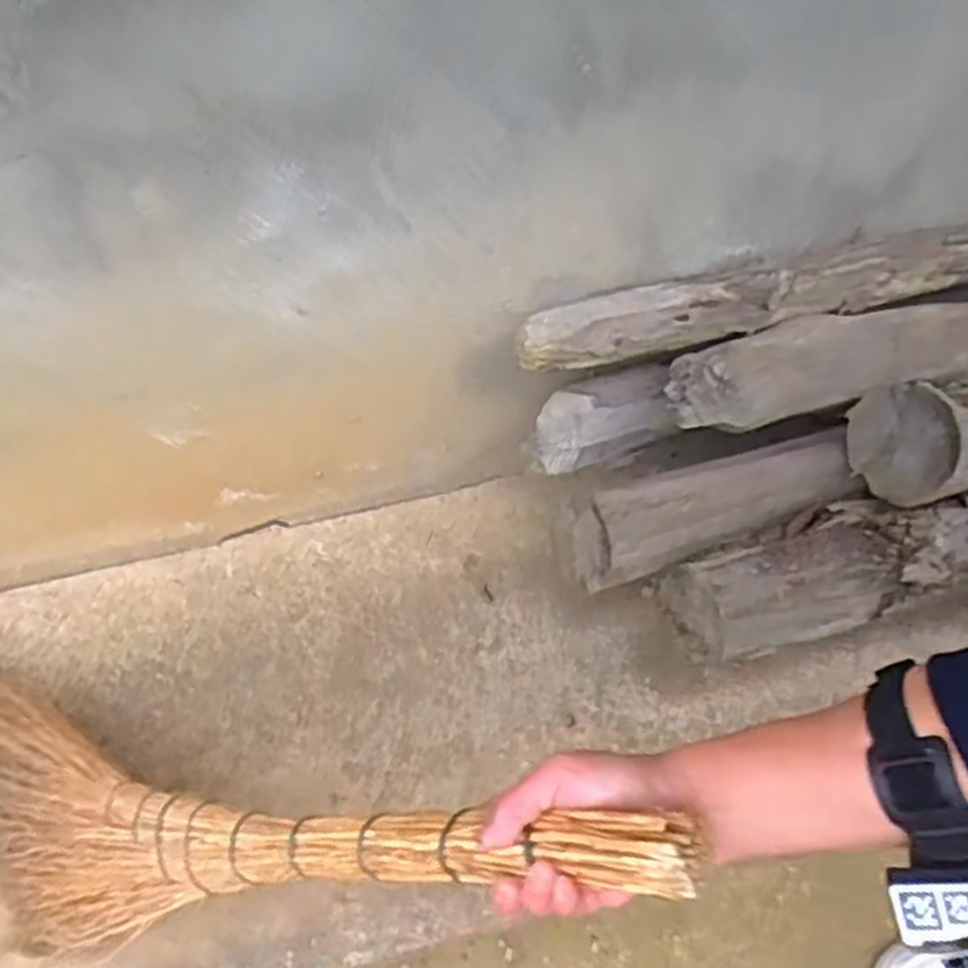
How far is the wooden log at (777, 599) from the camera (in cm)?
74.8
